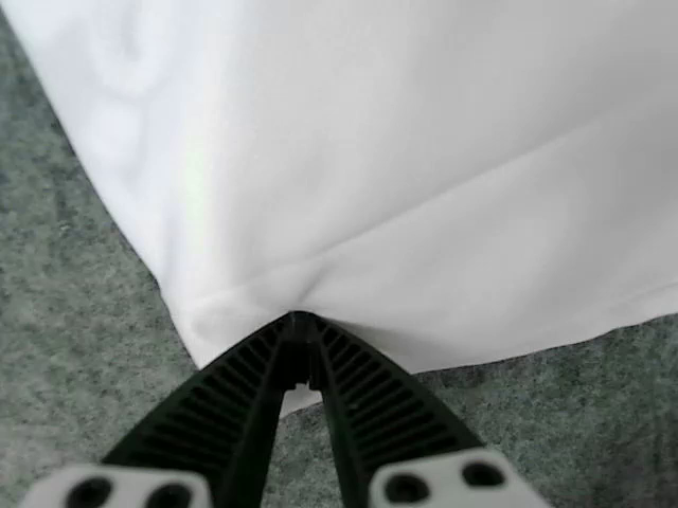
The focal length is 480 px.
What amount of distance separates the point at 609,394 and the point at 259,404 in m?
0.121

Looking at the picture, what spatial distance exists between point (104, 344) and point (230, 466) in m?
0.081

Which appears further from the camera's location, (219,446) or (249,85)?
(249,85)

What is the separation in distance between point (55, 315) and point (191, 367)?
0.137 ft

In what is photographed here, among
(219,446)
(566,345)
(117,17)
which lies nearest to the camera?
(219,446)

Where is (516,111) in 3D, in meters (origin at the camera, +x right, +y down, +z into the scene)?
(0.047, -0.034, 0.121)

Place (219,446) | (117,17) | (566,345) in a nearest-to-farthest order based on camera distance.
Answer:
1. (219,446)
2. (117,17)
3. (566,345)

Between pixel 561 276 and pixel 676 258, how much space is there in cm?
3.2

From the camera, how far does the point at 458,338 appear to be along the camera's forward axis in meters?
0.140

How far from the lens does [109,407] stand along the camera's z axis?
0.503 feet

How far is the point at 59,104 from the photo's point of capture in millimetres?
122

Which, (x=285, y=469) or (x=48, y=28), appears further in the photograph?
(x=285, y=469)

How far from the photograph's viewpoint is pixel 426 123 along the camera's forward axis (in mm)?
120

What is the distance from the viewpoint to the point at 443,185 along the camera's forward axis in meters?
0.126

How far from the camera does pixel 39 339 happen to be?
0.143 meters

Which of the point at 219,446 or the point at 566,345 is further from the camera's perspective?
the point at 566,345

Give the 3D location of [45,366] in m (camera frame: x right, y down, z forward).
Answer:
(-0.085, 0.036, 0.147)

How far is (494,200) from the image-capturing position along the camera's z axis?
0.128 meters

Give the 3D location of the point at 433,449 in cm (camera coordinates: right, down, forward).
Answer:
(1.9, 3.5, 8.5)

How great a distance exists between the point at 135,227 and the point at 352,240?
0.194ft

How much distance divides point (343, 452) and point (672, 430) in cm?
13.7

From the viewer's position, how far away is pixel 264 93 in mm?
116

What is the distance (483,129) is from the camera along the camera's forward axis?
0.400 ft
